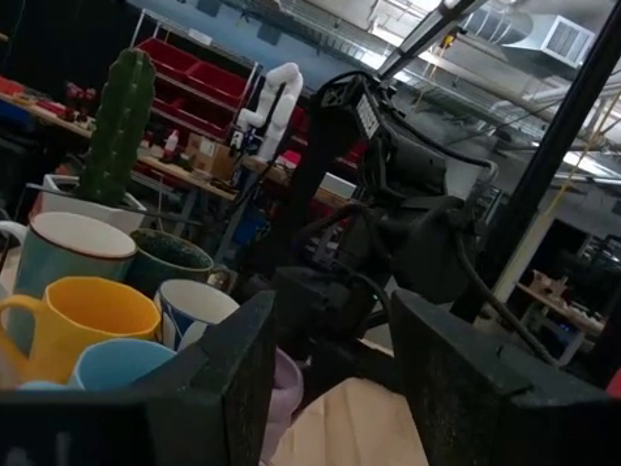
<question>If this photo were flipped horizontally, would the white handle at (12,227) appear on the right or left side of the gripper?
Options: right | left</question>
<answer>right</answer>
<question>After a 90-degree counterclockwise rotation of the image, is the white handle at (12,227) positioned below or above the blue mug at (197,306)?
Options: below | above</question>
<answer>below</answer>
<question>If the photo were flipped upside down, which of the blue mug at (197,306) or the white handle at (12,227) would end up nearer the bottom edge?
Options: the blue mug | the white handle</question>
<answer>the white handle</answer>
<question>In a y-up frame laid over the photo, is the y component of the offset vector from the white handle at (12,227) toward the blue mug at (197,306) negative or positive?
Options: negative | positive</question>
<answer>negative</answer>
